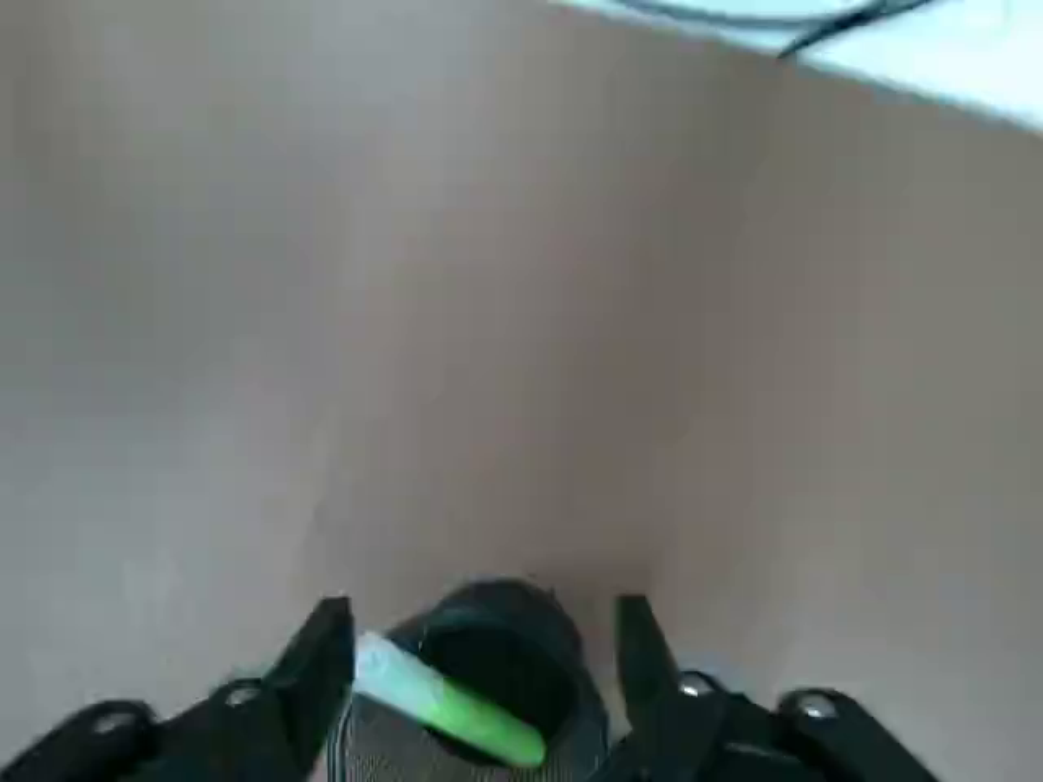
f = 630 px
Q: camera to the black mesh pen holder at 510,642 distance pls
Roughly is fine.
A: 219 mm
